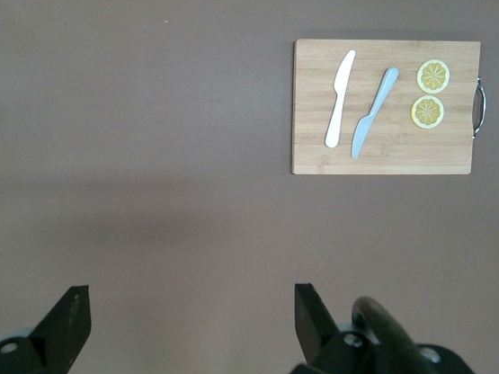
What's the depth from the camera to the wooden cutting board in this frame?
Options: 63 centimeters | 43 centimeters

63 centimeters

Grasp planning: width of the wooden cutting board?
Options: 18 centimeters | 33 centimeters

33 centimeters

